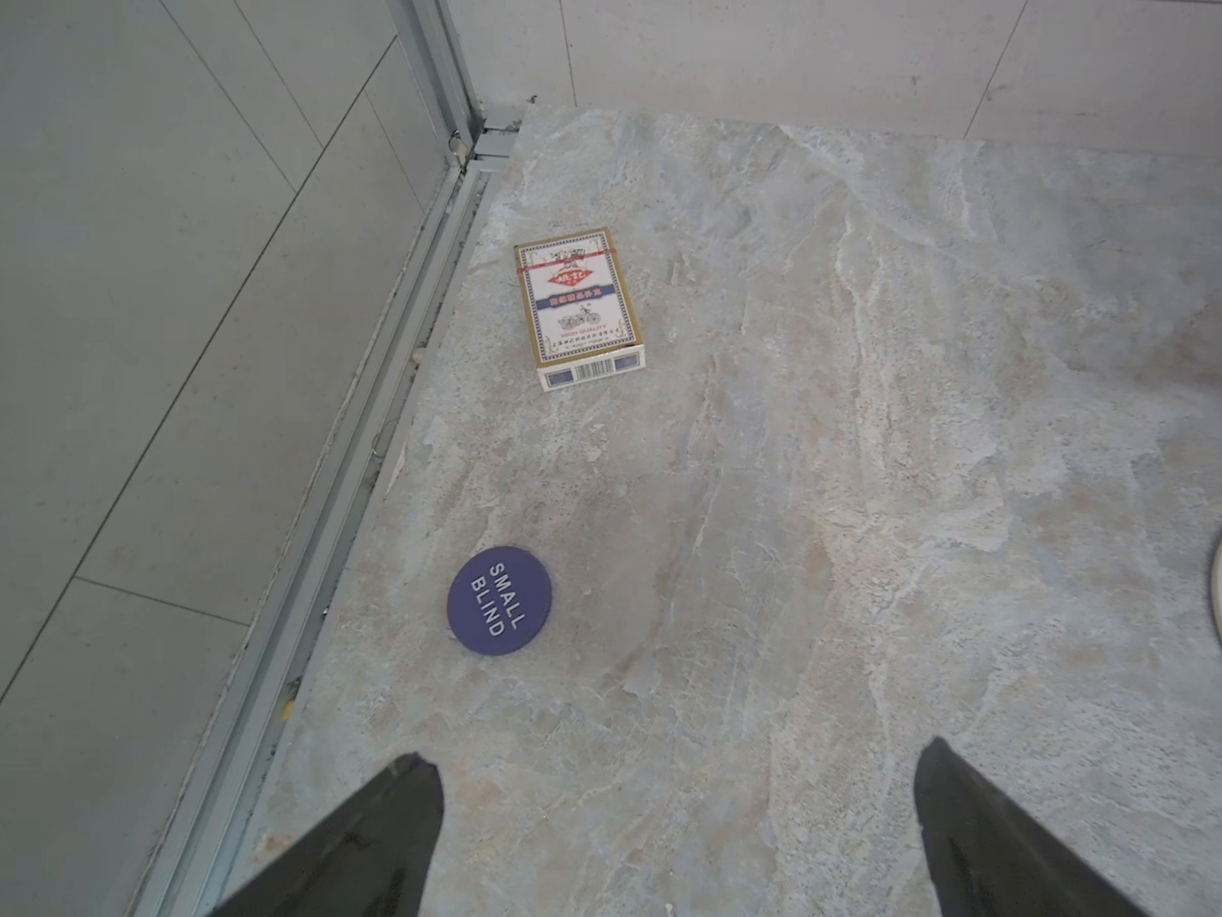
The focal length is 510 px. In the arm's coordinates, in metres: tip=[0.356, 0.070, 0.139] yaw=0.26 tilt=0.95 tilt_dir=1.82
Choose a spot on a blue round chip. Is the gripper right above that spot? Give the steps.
Blue round chip: pixel (499, 600)
Going straight down, the gripper lands at: (677, 768)
Offset right in the picture ≈ -0.081 m
Offset up in the picture ≈ 0.064 m
Picture right, in the arm's axes = (cos(yaw), sin(yaw)) = (cos(0.26), sin(0.26)) = (0.966, 0.257)
Picture up, in the arm's axes = (-sin(yaw), cos(yaw)) = (-0.257, 0.966)
Move = offset right × picture right + offset up × picture up = -0.081 × (0.966, 0.257) + 0.064 × (-0.257, 0.966) = (-0.095, 0.041) m
Target = tip + move = (0.356, 0.070) + (-0.095, 0.041) = (0.261, 0.111) m
Length of the move = √((-0.095)² + 0.041²) = 0.103 m
Lined up (within 0.02 m)? 0.103 ≥ 0.02, so no
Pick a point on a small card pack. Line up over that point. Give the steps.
Small card pack: pixel (571, 281)
Going straight down, the gripper lands at: (677, 768)
Offset right in the picture ≈ -0.060 m
Offset up in the picture ≈ 0.230 m
Picture right, in the arm's axes = (cos(yaw), sin(yaw)) = (cos(0.26), sin(0.26)) = (0.966, 0.257)
Picture up, in the arm's axes = (-sin(yaw), cos(yaw)) = (-0.257, 0.966)
Move = offset right × picture right + offset up × picture up = -0.060 × (0.966, 0.257) + 0.230 × (-0.257, 0.966) = (-0.117, 0.207) m
Target = tip + move = (0.356, 0.070) + (-0.117, 0.207) = (0.239, 0.277) m
Length of the move = √((-0.117)² + 0.207²) = 0.238 m
Lined up to begin with (within 0.02 m)? 0.238 ≥ 0.02, so no
